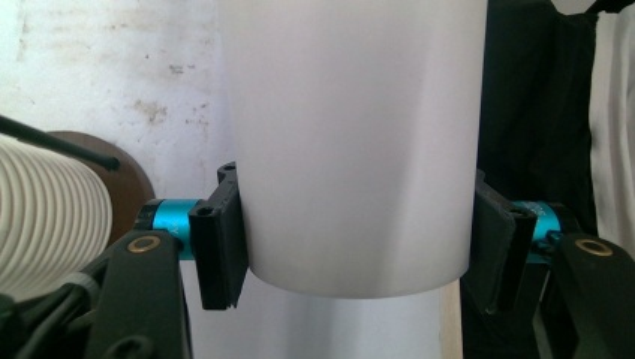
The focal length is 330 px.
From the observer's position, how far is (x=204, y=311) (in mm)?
180

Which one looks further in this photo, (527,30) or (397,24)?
(527,30)

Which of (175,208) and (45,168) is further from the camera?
(45,168)

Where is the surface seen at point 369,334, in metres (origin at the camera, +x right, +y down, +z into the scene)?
(0.029, 0.087, 0.181)

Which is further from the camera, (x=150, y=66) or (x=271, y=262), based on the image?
(x=150, y=66)

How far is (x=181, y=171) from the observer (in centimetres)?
19.3

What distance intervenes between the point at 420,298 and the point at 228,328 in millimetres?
109

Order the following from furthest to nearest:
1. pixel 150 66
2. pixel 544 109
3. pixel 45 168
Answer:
pixel 544 109, pixel 150 66, pixel 45 168

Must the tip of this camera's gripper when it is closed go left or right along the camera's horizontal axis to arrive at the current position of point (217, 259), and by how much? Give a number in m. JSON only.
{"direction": "left", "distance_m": 0.032}

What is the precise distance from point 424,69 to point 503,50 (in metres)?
0.31

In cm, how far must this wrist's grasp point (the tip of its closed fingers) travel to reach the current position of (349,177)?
4.7

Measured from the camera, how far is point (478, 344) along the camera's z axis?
321 mm

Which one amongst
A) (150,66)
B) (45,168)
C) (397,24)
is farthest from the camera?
(150,66)

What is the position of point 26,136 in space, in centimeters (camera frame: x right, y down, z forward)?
(-11.4, -1.7, 12.6)

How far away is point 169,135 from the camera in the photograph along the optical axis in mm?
196

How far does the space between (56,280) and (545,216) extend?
7.50 inches

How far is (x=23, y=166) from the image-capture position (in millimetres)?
128

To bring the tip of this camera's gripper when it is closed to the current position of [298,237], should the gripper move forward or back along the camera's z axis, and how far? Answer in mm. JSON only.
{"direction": "back", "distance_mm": 42}

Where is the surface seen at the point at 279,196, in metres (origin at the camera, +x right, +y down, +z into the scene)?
(-0.009, 0.004, 0.072)

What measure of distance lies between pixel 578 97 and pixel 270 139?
1.176ft

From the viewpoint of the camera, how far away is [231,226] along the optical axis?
0.08 metres

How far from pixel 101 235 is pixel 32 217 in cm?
4.4

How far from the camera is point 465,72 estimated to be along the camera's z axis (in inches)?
2.75

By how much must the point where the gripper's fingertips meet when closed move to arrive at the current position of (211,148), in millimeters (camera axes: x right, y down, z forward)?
(-73, -26, 82)

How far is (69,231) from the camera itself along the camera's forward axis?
14.5 cm

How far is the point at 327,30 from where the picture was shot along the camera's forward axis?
62 mm

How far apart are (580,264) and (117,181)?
0.20 m
